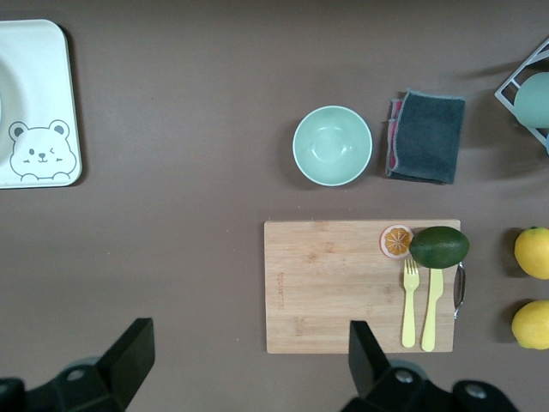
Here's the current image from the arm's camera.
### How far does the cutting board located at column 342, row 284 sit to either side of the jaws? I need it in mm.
Measured left/right from the fingertips, the cutting board located at column 342, row 284 sits 128 mm to the right.

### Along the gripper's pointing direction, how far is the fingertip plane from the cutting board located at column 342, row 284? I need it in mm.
The axial distance from the jaws to the cutting board located at column 342, row 284 is 396 mm.

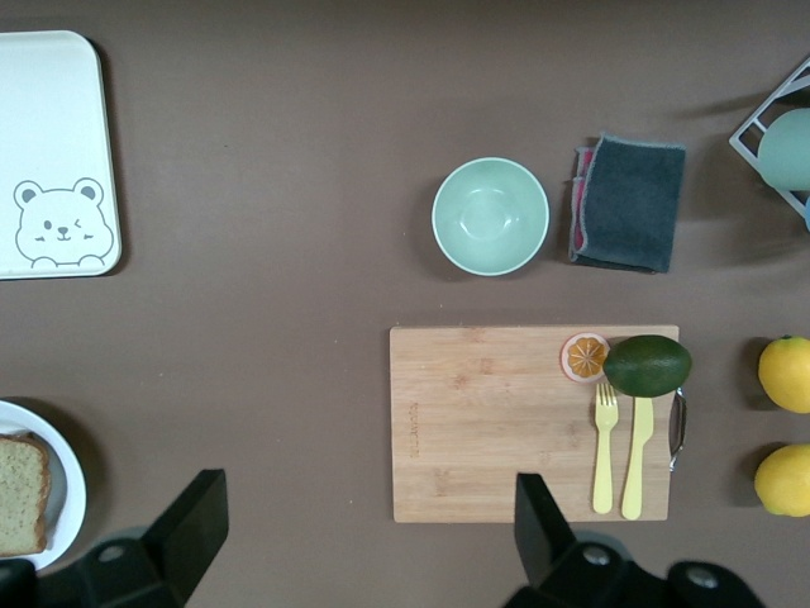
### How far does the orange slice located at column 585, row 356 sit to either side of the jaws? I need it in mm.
Measured left/right from the fingertips, the orange slice located at column 585, row 356 sits 216 mm to the right.

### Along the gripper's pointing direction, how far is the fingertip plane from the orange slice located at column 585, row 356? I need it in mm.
The axial distance from the jaws to the orange slice located at column 585, row 356 is 387 mm.

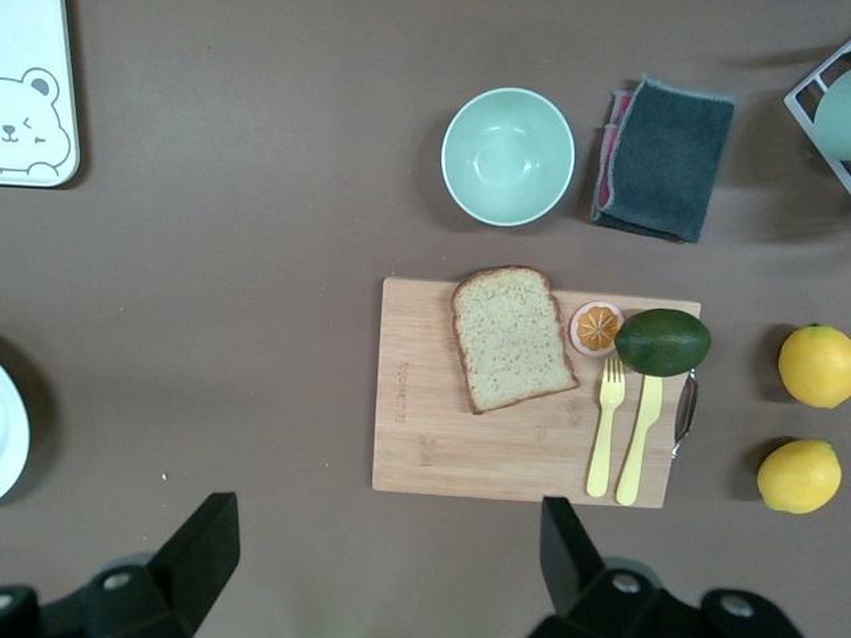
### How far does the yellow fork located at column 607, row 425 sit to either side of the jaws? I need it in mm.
Measured left/right from the fingertips, the yellow fork located at column 607, row 425 sits 207 mm to the right.

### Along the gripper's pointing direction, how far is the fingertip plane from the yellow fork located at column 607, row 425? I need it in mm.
The axial distance from the jaws to the yellow fork located at column 607, row 425 is 380 mm.

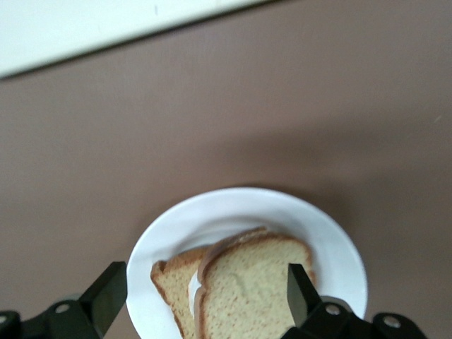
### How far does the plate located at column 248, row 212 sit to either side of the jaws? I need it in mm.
Measured left/right from the fingertips, the plate located at column 248, row 212 sits 30 mm to the right.

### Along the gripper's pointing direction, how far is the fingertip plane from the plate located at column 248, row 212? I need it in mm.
The axial distance from the jaws to the plate located at column 248, row 212 is 81 mm.

